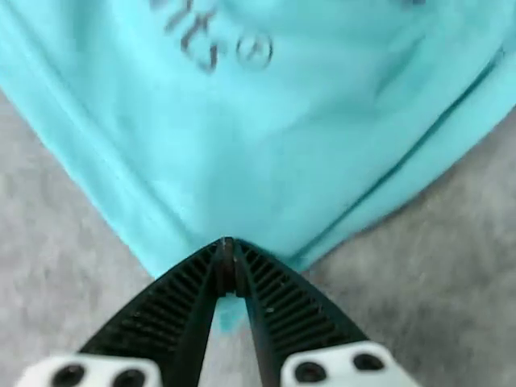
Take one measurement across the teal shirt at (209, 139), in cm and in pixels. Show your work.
Physical size ≈ 14.6 cm
Opposite edges: (40, 139), (480, 139)
Size in the image = 480 − 40 = 440 px
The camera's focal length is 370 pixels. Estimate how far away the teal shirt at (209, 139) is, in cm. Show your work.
Depth = focal length × physical size ÷ size in the image = 370 × 14.6 ÷ 440 = 12.3 cm
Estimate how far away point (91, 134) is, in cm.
13.0
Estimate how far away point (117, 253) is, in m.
0.135
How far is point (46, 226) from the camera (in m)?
0.134
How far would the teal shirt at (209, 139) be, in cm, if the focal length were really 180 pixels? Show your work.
Depth = focal length × physical size ÷ size in the image = 180 × 14.6 ÷ 440 = 6.0 cm
